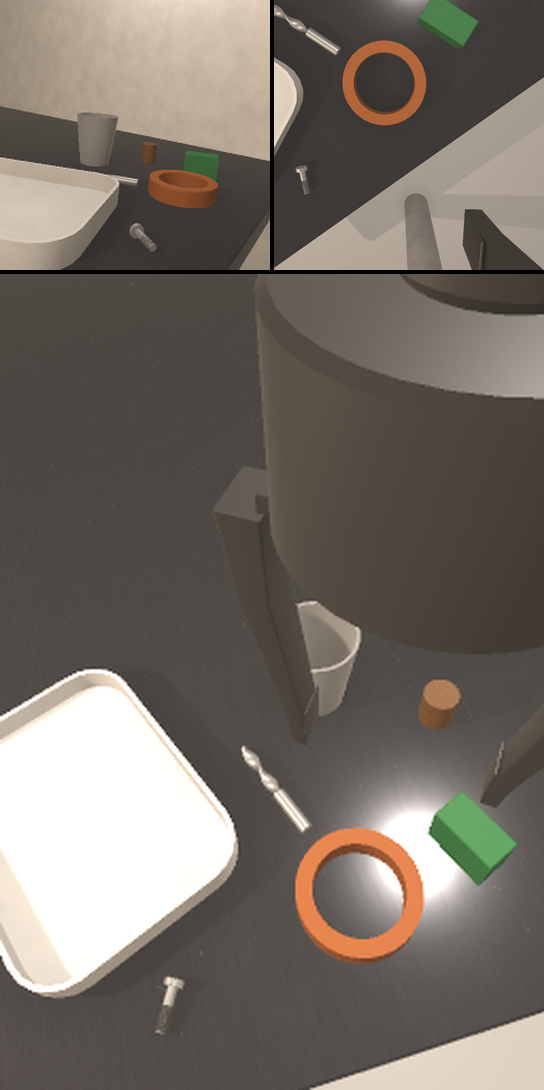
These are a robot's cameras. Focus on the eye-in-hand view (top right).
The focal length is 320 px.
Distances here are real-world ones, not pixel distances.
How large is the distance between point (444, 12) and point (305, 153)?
0.255 m

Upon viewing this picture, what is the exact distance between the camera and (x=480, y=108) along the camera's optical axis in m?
0.431

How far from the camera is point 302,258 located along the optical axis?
1.262 meters

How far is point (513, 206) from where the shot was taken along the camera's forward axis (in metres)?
1.245

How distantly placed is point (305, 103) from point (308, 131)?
0.038 meters

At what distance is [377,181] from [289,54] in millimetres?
205

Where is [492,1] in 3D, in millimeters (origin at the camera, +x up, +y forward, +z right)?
(166, 405, 104)

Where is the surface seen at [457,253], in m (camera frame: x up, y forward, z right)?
(-0.471, 1.279, 0.193)

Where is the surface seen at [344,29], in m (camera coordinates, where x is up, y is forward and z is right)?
(0.133, 0.405, -0.081)

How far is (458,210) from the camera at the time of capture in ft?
4.071

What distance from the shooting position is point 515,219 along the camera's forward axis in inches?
49.48

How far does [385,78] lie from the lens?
0.419 metres

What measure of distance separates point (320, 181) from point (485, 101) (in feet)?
0.823

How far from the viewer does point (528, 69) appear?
42.3 cm

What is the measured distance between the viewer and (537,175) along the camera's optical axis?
122.3cm

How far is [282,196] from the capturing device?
0.448 m
